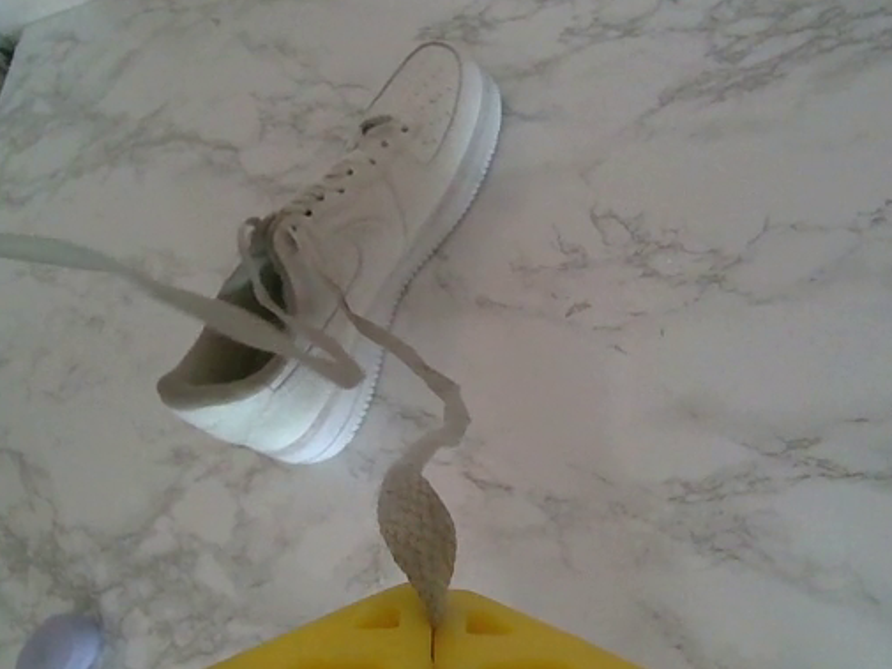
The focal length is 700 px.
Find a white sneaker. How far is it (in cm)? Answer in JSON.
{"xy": [368, 226], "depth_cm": 38.6}
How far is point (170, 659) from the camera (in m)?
0.438
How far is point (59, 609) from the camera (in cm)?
49.4
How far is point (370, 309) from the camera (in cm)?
40.8
